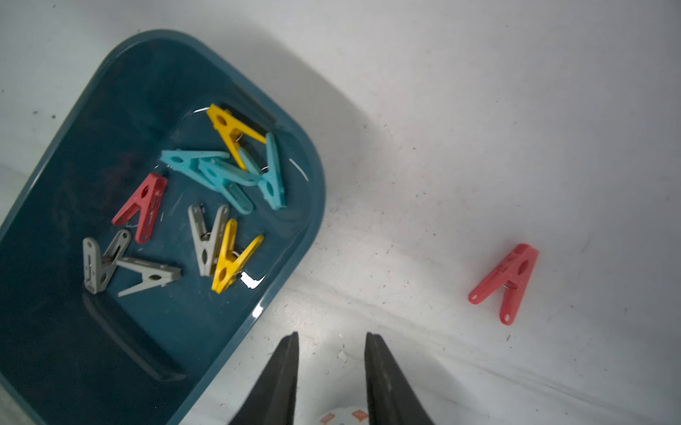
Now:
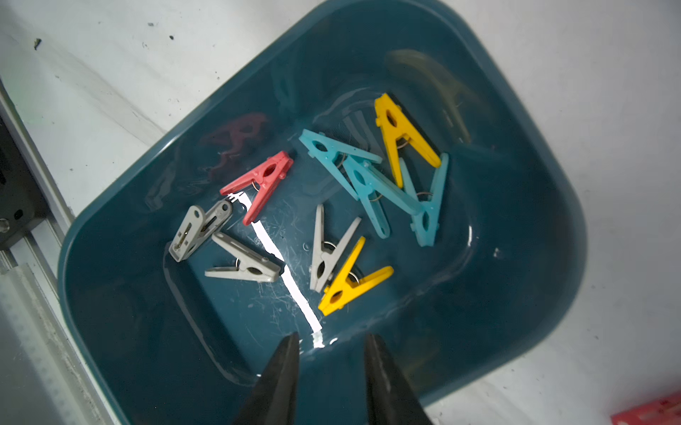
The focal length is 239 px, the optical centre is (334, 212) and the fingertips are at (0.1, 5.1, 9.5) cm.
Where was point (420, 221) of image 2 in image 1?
[266, 190]
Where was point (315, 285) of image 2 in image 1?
[204, 271]
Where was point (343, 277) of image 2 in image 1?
[223, 255]
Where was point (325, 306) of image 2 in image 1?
[217, 285]
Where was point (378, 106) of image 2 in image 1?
[210, 115]
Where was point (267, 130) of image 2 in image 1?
[135, 161]
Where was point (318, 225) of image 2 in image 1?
[193, 222]
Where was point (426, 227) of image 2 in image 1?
[272, 193]
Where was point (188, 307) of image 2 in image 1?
[118, 333]
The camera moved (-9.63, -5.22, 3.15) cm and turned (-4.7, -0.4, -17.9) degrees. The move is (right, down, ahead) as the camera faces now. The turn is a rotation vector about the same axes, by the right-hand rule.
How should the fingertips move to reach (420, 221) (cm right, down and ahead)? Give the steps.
Same point in image 1: (266, 190)
Lens distortion: small
Corrected for the turn = (266, 190) rotated by (4.7, 0.4, 17.9) degrees = (280, 150)
Shift in x = 280 - 420 = -140 px
Pixels from centre = 280 - 334 = -54 px
Depth = (focal length * move right - pixels from centre * move ahead) / shift = (239 * (-9.63) - (-54) * 3.15) / (-140) = (-2301.57 - (-170.1)) / (-140) = -2131.47 / (-140) = 15.2 cm
Right of the camera = (x - centre x) * depth / focal length = (420 - 334) * 15.2 / 239 = 5.5 cm
Down from the camera = (y - centre y) * depth / focal length = (221 - 212) * 15.2 / 239 = 0.6 cm
Offset = (right, down, depth) - fingertips = (5.5, 0.6, 15.2) - (0.1, 5.1, 9.5) = (5.4, -4.5, 5.7) cm
Between the fingers? no
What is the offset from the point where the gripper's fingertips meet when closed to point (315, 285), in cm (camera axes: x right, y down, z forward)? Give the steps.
Same point in image 1: (204, 271)
Lens distortion: small
Corrected for the turn = (204, 271) rotated by (4.7, 0.4, 17.9) degrees = (199, 209)
Shift in x = 199 - 315 = -116 px
Pixels from centre = 199 - 334 = -135 px
Depth = (focal length * move right - pixels from centre * move ahead) / shift = (239 * (-9.63) - (-135) * 3.15) / (-116) = (-2301.57 - (-425.25)) / (-116) = -1876.32 / (-116) = 16.2 cm
Right of the camera: about -1.3 cm
Down from the camera: about 4.6 cm
Offset = (right, down, depth) - fingertips = (-1.3, 4.6, 16.2) - (0.1, 5.1, 9.5) = (-1.4, -0.5, 6.7) cm
Between the fingers? no
